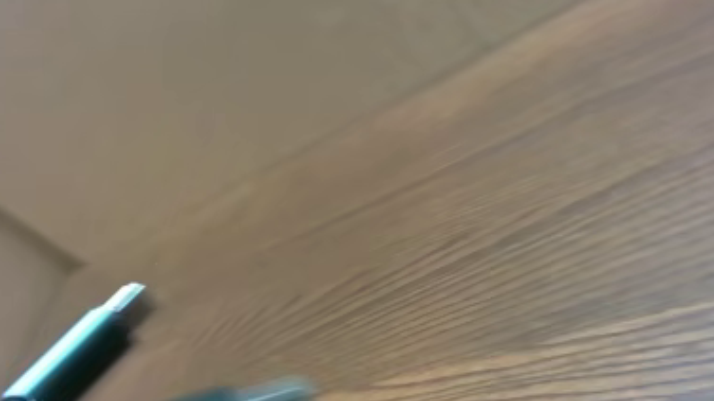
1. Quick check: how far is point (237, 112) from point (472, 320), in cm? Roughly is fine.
46
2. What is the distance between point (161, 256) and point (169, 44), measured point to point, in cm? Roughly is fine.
32
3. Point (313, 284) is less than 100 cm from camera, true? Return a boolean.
true
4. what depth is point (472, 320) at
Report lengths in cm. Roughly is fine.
45
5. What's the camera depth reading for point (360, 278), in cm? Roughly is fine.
57
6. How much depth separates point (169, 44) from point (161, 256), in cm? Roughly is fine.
16
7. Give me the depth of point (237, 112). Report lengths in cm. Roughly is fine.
79
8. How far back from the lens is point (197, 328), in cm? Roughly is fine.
70
